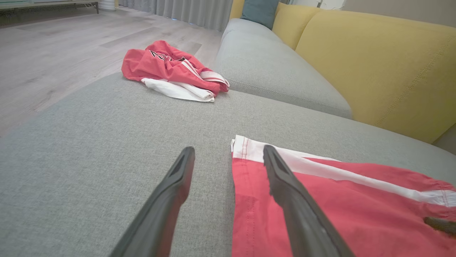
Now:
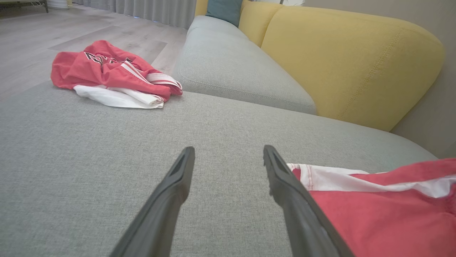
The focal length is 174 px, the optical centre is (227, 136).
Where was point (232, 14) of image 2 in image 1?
[266, 17]
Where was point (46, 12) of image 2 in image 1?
[97, 13]
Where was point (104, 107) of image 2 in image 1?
[167, 97]
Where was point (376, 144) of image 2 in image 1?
[416, 153]
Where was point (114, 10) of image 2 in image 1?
[154, 13]
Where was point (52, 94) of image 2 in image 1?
[124, 84]
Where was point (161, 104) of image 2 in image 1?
[213, 98]
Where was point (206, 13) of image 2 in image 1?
[241, 16]
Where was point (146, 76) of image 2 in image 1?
[200, 74]
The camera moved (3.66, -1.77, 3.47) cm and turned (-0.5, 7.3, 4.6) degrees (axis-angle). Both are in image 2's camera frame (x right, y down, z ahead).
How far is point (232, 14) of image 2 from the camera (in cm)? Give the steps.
Match in image 1: (266, 17)
Lens distortion: small
Without the rotation = (266, 17) rotated by (0.5, -7.3, -4.6) degrees = (234, 15)
Parallax in x = 234 - 232 = 2 px, too small to triangulate
Depth ≈ 228.4 cm
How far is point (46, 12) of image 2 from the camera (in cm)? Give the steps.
Match in image 1: (97, 13)
Lens distortion: too large to triangulate
Depth ≈ 193.6 cm
